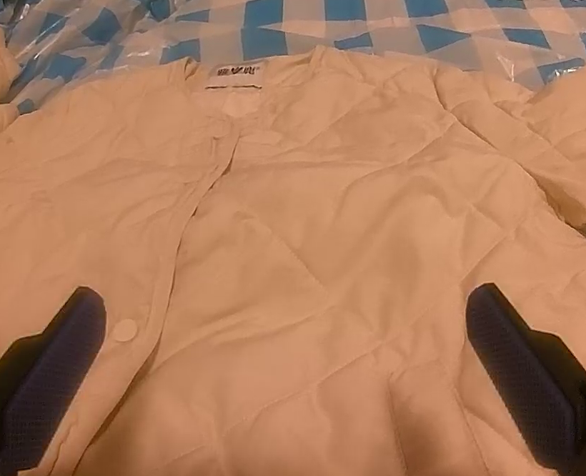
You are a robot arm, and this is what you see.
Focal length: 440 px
Q: For this image, determine the depth of the point at (267,301). I need it in mm.
A: Maybe 242 millimetres.
Q: The point at (17,462) or the point at (266,330), farther from camera?
A: The point at (266,330) is more distant.
Q: Between the point at (148,454) and the point at (267,301), how far is it (mm)?
A: Estimated: 105 millimetres.
Q: how far apart the point at (222,314) and the point at (266,330)
I need it in mm.
A: Around 27 millimetres, point to point.
Q: Range to the point at (148,454) (mm)?
A: Estimated at 177 millimetres.
Q: What's the distance to the point at (353,174) from the camera position (mm)?
A: The depth is 290 millimetres.
Q: what is distance of the point at (531,246) to the camera
I need it in mm.
A: Somewhere near 243 millimetres.
Q: Quick one: depth of the point at (222,314) (mm)?
A: Depth: 239 millimetres.
